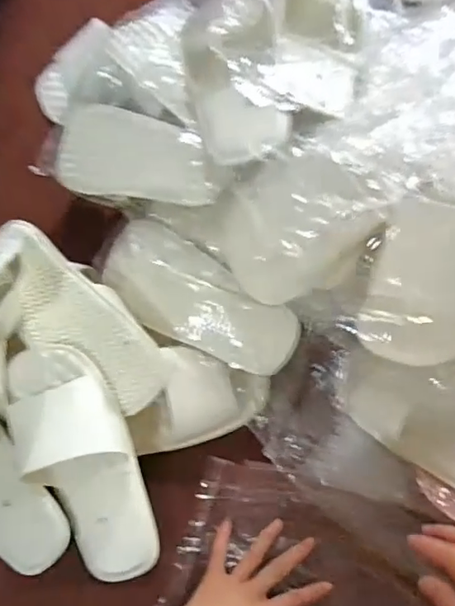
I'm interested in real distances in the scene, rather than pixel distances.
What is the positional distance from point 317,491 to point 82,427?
0.26m

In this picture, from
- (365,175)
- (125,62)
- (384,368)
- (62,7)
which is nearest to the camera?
(365,175)

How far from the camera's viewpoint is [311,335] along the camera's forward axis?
0.56m

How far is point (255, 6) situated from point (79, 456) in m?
0.48

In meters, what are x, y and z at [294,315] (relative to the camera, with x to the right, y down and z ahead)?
(0.068, 0.021, 0.559)

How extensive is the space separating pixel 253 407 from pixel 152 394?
114 mm

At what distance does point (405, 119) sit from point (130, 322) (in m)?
0.32

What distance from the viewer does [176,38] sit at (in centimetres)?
65.2

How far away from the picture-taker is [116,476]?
0.53 m

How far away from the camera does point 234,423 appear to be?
0.57 m

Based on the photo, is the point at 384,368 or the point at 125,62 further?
the point at 125,62

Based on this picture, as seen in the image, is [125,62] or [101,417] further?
[125,62]

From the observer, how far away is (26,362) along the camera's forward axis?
563 mm

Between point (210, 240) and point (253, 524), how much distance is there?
301 mm

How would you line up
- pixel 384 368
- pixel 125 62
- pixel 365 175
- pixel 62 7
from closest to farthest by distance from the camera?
pixel 365 175 < pixel 384 368 < pixel 125 62 < pixel 62 7

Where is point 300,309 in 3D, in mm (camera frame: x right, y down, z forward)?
(74, 15, 558)

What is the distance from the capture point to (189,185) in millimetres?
582

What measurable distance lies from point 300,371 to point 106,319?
20.9cm

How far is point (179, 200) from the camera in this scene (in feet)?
1.97

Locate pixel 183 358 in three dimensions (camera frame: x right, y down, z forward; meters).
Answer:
(-0.045, 0.065, 0.556)

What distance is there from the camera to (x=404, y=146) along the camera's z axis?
0.51 metres

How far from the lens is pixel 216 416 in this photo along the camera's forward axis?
565 mm
